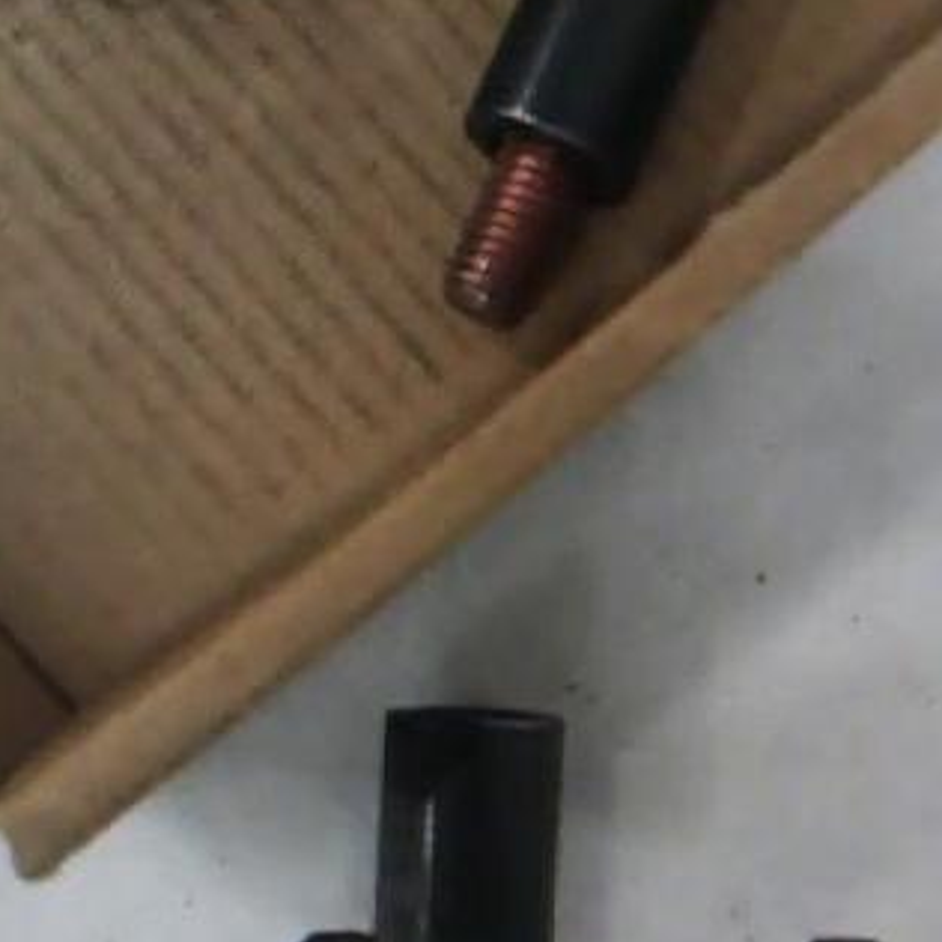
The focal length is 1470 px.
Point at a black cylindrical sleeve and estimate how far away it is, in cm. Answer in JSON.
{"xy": [466, 895], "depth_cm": 14.0}
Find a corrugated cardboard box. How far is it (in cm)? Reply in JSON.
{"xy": [61, 332], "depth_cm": 15.2}
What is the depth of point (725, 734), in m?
0.16
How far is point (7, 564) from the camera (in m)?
0.15
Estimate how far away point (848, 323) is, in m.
0.16
